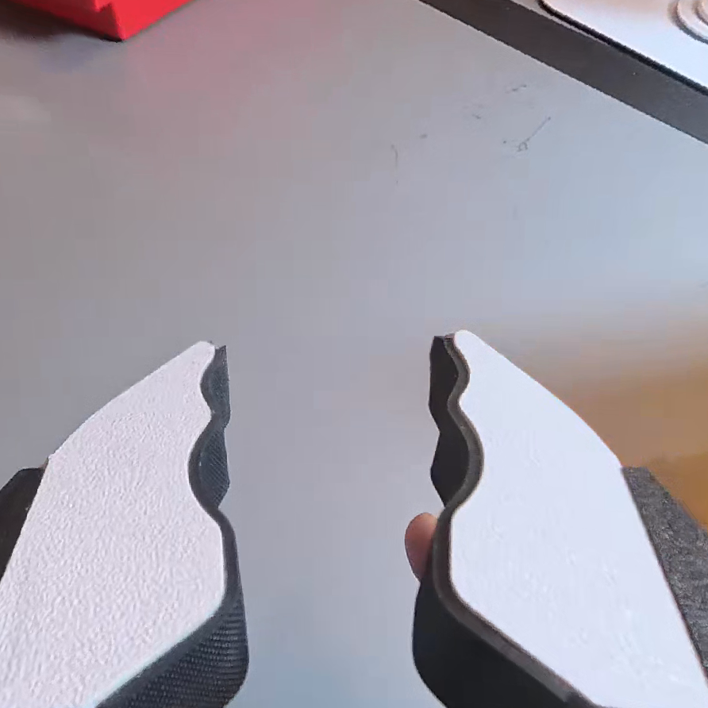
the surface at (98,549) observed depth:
8 cm
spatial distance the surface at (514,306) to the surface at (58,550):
23 cm
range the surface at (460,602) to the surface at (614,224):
28 cm
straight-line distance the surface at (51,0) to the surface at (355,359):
32 cm
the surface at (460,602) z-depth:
7 cm
